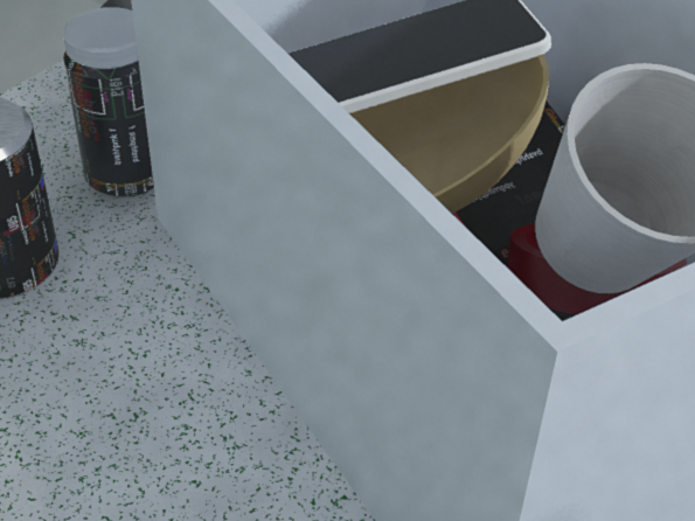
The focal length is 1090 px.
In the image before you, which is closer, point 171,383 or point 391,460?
point 391,460

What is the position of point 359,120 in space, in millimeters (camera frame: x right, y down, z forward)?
(7, -83, 648)

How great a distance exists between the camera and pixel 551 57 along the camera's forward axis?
0.716m

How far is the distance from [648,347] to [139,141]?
1.421ft

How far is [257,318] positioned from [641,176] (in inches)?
9.07

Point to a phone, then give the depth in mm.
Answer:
[425,50], 587 mm

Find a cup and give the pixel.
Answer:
[648,174]

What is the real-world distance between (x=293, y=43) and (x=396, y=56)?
0.135 metres

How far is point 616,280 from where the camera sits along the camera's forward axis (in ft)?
1.652

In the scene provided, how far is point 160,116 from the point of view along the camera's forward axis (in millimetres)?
661

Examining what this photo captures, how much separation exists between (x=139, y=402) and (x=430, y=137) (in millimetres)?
228

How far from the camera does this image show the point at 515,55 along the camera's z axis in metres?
0.570

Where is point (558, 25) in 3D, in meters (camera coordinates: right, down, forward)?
(0.136, -0.151, 0.699)

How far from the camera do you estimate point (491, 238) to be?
626mm

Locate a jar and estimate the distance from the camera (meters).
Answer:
(108, 101), 0.701 meters

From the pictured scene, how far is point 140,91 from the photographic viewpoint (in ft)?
2.320

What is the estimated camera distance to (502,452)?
41.8 cm

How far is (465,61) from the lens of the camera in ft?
1.871
